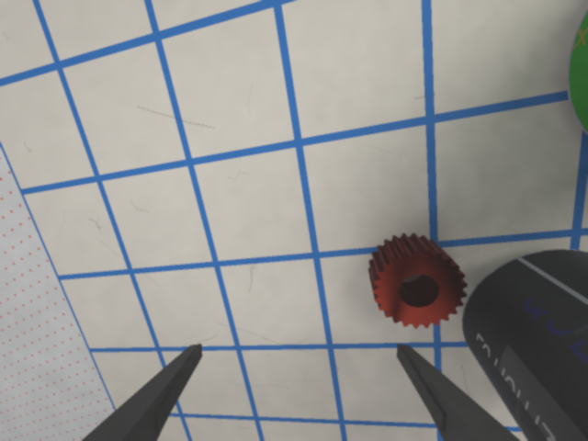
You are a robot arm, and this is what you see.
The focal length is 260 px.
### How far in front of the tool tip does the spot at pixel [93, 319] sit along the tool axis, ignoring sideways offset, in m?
0.058m

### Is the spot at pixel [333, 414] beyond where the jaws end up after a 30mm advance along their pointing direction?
yes

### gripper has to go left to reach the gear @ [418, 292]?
no

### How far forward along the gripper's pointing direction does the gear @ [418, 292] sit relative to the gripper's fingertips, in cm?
1.4cm

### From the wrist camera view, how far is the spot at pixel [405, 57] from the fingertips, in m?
0.119m

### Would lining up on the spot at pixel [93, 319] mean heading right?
no

